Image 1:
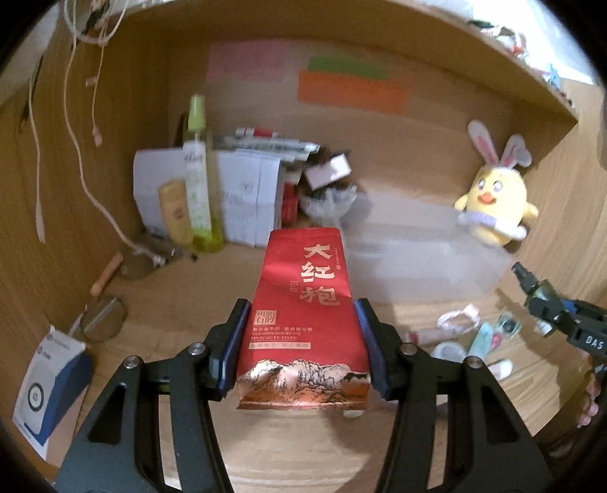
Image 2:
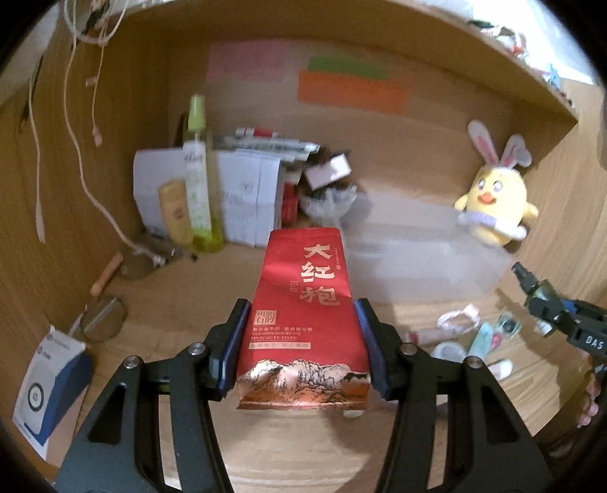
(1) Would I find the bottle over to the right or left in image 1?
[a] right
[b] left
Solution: b
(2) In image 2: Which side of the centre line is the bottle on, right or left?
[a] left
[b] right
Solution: a
